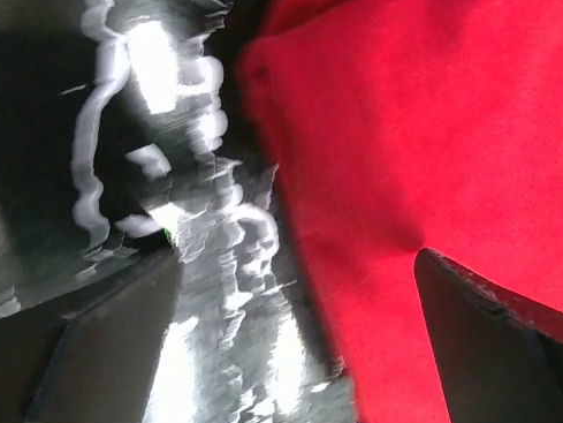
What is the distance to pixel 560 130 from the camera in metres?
0.162

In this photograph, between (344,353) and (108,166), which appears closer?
(108,166)

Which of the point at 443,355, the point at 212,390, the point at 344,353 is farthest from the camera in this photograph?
the point at 212,390

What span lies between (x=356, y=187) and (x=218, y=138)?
4.5 centimetres

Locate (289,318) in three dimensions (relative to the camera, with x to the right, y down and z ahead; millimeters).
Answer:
(4, 46, 193)

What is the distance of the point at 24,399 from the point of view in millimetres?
72

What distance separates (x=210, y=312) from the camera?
172 millimetres

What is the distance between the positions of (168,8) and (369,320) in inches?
4.72

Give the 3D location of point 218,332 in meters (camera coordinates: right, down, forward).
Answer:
(-0.025, 0.047, 0.178)

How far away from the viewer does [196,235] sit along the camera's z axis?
0.154m

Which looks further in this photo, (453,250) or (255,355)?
(255,355)

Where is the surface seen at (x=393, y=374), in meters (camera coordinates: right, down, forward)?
(0.044, 0.064, 0.175)

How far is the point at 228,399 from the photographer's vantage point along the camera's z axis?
0.654 feet

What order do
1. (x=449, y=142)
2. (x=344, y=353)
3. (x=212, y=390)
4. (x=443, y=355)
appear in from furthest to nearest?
1. (x=212, y=390)
2. (x=344, y=353)
3. (x=449, y=142)
4. (x=443, y=355)

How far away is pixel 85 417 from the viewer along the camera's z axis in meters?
0.092

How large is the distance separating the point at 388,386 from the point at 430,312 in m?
0.057

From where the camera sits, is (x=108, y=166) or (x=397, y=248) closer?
(x=108, y=166)

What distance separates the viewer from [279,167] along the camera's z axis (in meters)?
0.150

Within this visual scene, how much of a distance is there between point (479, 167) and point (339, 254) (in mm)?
58

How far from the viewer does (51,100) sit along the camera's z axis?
11.6 centimetres

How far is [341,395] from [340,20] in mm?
191

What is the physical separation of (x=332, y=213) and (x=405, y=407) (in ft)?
0.321

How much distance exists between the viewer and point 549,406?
7.1 cm
